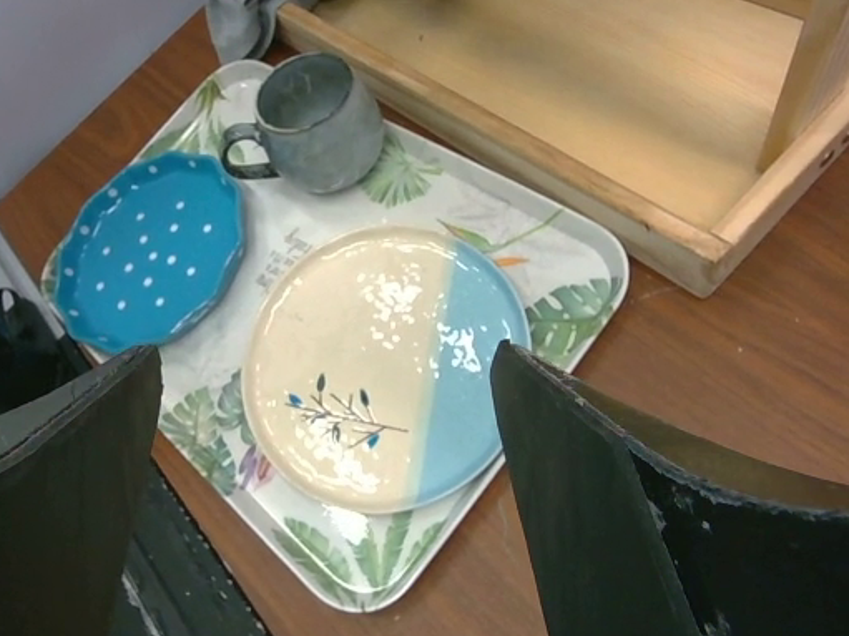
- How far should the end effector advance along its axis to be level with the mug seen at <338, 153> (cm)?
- about 30.6 centimetres
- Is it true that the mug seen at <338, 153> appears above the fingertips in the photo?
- yes
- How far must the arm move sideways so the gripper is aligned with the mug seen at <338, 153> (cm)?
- 0.7 centimetres to the right
